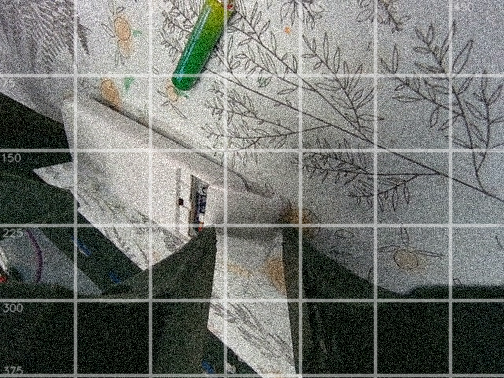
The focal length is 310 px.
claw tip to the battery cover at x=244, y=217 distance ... 0.8 cm
